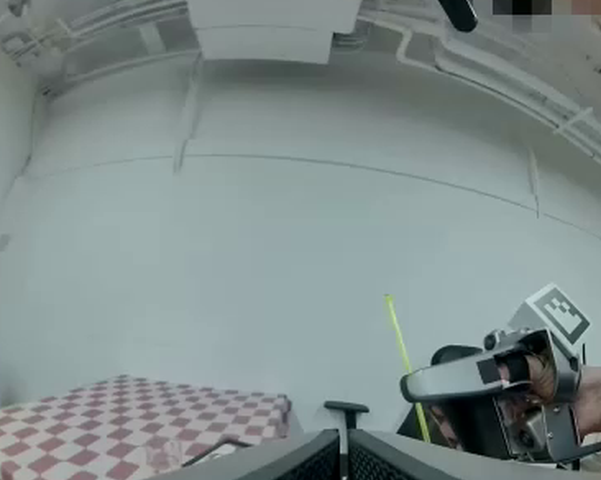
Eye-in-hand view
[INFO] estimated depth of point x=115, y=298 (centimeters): 136.7
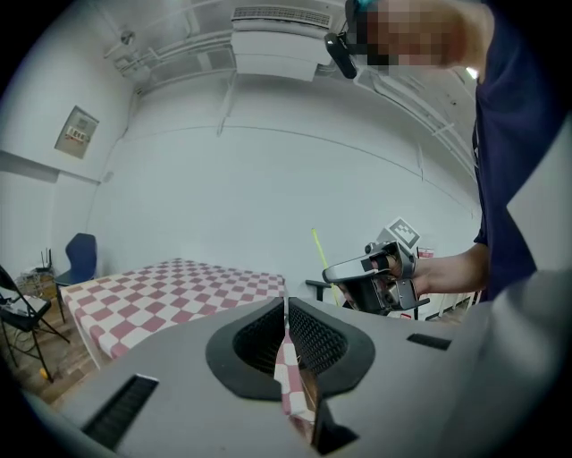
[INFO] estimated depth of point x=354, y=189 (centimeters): 122.8
